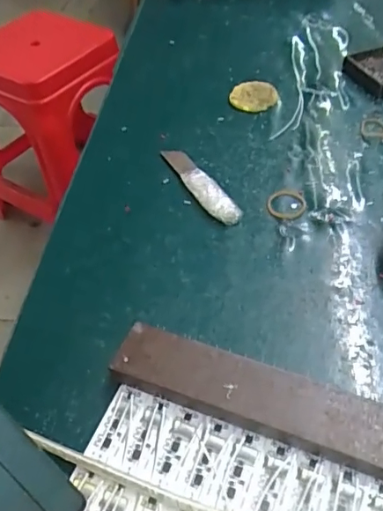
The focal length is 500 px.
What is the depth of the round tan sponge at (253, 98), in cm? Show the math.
Edge pixels: (228, 96), (278, 96)
Real span ≈ 4.9 cm
Span in pixels = 278 - 228 = 50 px
Depth = focal length × real span / span in pixels = 500 × 4.9 / 50 = 49.0 cm
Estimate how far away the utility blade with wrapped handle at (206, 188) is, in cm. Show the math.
Edge pixels: (169, 150), (235, 224)
Real span ≈ 8.0 cm
Span in pixels = √((235 - 169)² + (224 - 150)²) = 99 px
Depth = focal length × real span / span in pixels = 500 × 8.0 / 99 = 40.4 cm
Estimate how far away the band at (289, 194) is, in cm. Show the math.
Edge pixels: (266, 204), (306, 205)
Real span ≈ 3.1 cm
Span in pixels = √((306 - 266)² + (205 - 204)²) = 40 px
Depth = focal length × real span / span in pixels = 500 × 3.1 / 40 = 38.8 cm
